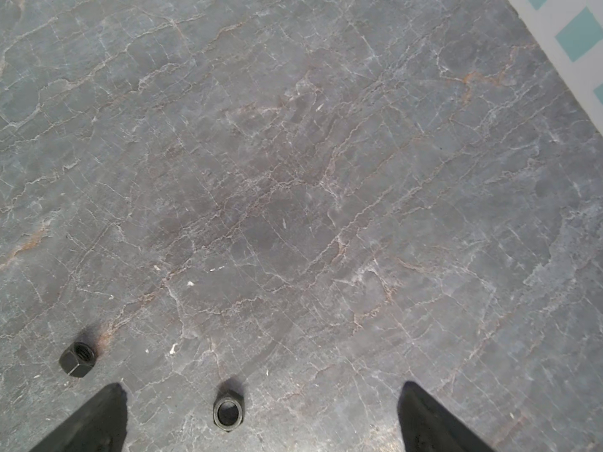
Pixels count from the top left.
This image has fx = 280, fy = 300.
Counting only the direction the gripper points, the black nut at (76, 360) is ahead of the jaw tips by 8.0 centimetres.
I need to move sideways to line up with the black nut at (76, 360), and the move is 12.6 centimetres to the left.
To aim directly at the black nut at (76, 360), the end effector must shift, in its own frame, down.
